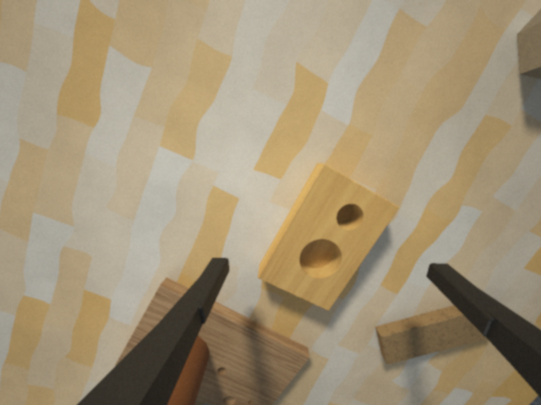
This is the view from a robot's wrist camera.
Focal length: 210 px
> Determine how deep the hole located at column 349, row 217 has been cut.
18 mm
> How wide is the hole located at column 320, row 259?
28 mm
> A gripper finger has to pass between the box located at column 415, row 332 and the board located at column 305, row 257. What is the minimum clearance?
53 mm
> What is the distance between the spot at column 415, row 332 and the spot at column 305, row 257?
105 mm
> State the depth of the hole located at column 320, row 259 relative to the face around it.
13 mm
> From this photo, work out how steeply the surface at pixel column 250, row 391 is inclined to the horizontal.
0°
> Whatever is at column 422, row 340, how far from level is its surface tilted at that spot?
0°
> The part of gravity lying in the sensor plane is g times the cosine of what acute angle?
79°
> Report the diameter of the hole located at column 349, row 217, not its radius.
17 mm
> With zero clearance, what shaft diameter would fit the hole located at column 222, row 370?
7 mm
